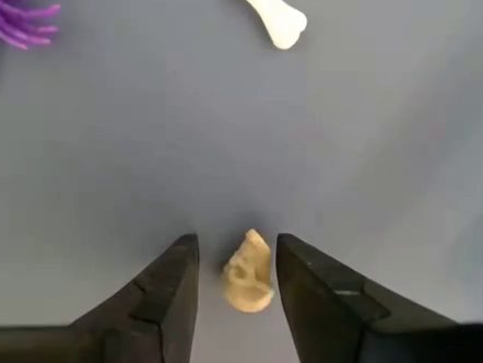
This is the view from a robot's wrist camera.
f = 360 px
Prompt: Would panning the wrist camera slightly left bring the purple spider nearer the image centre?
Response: Yes

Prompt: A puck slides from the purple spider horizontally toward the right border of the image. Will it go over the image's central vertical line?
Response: Yes

